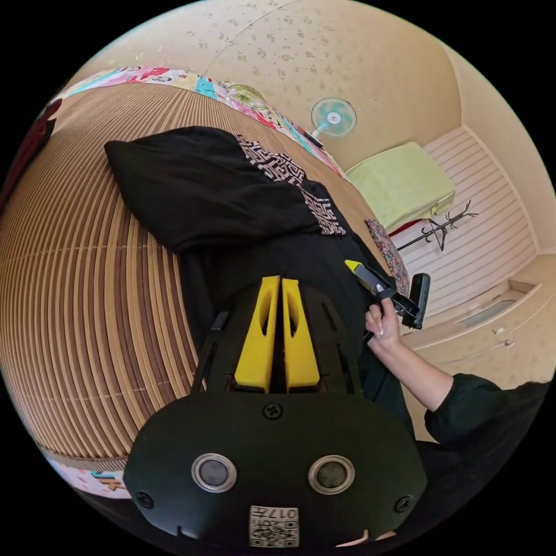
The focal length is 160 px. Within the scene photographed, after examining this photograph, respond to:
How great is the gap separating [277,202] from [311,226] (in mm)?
77

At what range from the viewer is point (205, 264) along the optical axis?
0.141 m

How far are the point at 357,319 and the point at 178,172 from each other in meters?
0.347

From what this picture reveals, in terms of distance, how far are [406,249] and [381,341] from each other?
231.5 centimetres

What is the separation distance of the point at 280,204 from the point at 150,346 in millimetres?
251

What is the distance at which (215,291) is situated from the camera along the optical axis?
145 millimetres

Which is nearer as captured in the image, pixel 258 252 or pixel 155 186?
pixel 155 186

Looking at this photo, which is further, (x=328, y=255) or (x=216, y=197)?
(x=328, y=255)

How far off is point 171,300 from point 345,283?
273 millimetres

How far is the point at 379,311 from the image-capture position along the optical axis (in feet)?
0.938

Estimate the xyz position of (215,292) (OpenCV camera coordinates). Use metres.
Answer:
(-0.062, 0.010, 0.145)

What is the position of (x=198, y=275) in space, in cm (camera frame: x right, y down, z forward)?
(-7.3, -0.5, 13.2)

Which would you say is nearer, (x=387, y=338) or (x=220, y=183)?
(x=220, y=183)

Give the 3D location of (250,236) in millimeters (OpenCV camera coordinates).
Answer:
(-36, -53, 180)

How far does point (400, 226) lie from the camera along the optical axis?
172.3 centimetres

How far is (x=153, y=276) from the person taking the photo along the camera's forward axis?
111 millimetres

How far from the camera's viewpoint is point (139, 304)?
0.096 meters

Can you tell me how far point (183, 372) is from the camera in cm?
10.1

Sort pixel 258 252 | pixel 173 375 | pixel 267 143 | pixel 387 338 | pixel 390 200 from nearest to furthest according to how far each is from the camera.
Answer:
pixel 173 375 < pixel 258 252 < pixel 387 338 < pixel 267 143 < pixel 390 200

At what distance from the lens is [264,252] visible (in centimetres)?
20.2

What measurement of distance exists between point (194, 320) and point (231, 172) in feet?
0.700

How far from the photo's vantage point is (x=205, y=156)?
18.3 centimetres

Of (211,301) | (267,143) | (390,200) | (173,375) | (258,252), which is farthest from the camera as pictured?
(390,200)
